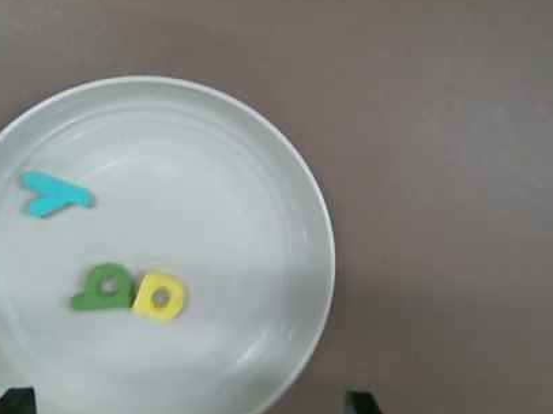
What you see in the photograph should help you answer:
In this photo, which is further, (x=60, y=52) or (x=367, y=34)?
(x=367, y=34)

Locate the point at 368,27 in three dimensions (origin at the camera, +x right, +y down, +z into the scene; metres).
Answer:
(0.051, -0.101, 0.303)

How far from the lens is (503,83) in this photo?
323 mm

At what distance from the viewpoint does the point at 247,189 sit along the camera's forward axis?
291 millimetres

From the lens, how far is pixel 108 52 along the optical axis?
0.900 ft

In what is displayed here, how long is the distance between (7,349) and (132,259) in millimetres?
81

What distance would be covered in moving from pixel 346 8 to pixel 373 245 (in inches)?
5.36

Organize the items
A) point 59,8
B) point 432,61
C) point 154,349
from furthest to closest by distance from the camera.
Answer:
point 432,61
point 154,349
point 59,8

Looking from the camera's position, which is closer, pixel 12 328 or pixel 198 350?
pixel 12 328

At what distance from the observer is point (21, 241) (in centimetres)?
26.8

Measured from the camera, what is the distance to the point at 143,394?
29.2cm

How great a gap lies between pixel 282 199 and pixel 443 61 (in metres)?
0.125

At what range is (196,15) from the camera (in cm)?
28.2

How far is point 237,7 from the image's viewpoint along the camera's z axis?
28.6 centimetres

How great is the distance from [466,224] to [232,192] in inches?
5.69

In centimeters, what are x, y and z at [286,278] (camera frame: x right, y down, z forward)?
(0.5, 4.0, 29.9)

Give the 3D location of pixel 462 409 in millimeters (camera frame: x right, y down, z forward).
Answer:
(116, 128, 340)

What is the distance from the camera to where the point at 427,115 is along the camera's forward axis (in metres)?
0.316

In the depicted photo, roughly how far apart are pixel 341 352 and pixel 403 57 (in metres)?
0.176

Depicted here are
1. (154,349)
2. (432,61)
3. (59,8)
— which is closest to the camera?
(59,8)

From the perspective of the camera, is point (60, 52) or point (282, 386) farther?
point (282, 386)

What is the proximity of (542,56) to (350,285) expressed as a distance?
178 millimetres

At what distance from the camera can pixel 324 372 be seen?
0.319 metres
